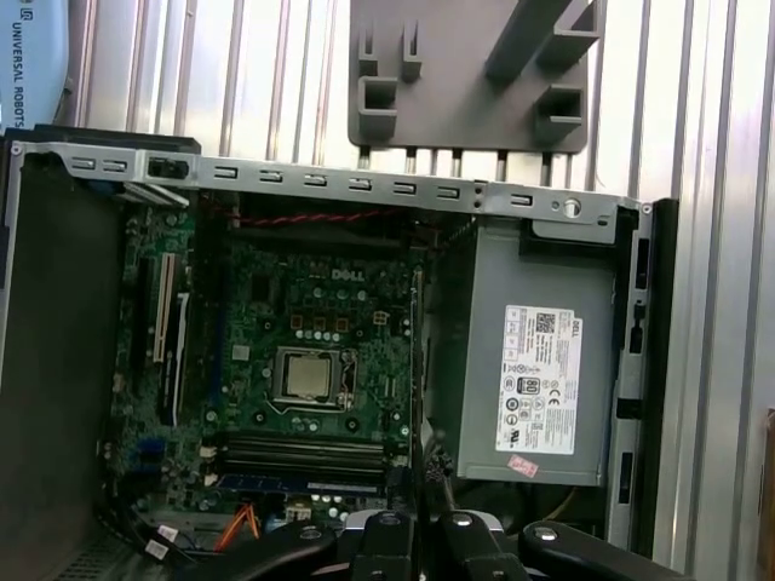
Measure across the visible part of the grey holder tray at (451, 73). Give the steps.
True size ≈ 20.4 cm
Edges: (350, 76), (586, 76)
Apparent size = 586 - 350 = 236 px
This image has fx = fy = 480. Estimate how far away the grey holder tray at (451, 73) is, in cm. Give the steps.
Depth = focal length · true size / apparent size = 480 · 20.4 / 236 = 41.5 cm
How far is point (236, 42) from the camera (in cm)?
40.4
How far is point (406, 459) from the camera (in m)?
0.388
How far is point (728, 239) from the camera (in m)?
0.421
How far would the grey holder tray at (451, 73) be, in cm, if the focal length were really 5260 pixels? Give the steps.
Depth = focal length · true size / apparent size = 5260 · 20.4 / 236 = 454.7 cm
